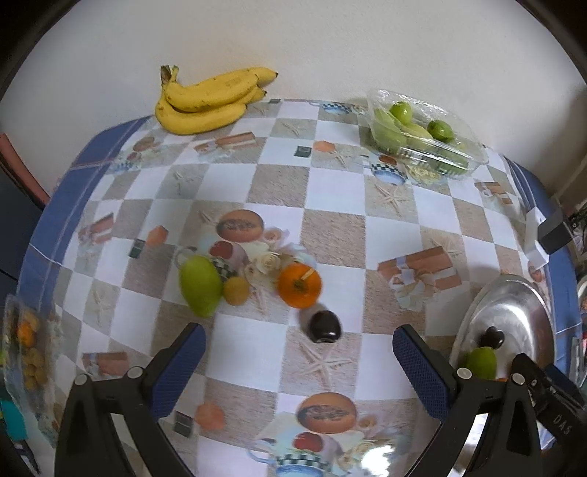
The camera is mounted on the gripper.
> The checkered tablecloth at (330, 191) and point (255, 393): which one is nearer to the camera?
point (255, 393)
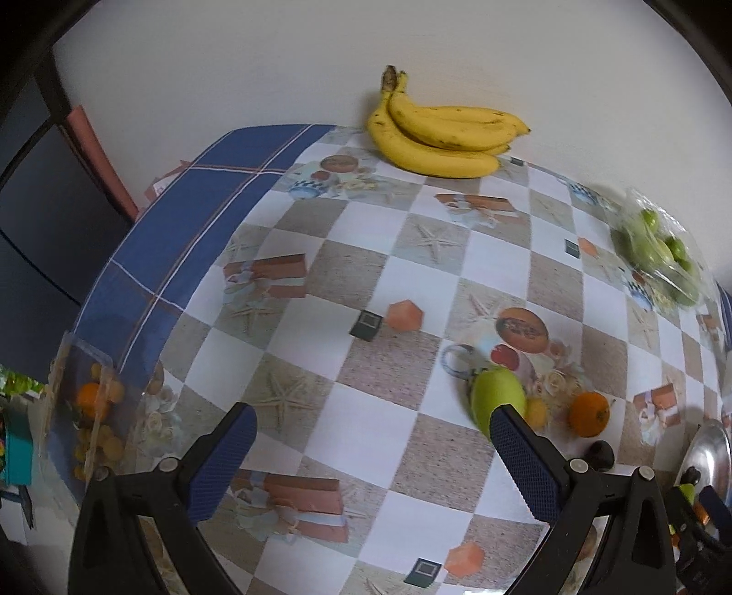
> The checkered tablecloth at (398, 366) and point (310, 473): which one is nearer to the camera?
point (310, 473)
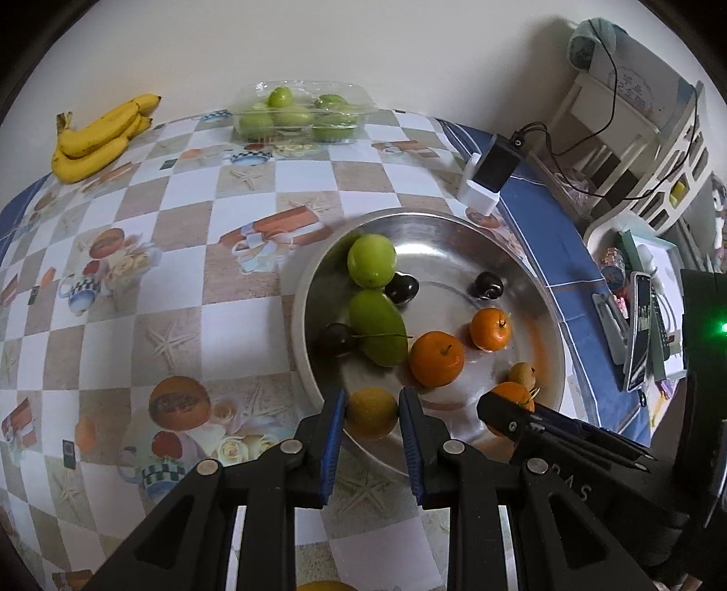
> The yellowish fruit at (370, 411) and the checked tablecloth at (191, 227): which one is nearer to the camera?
yellowish fruit
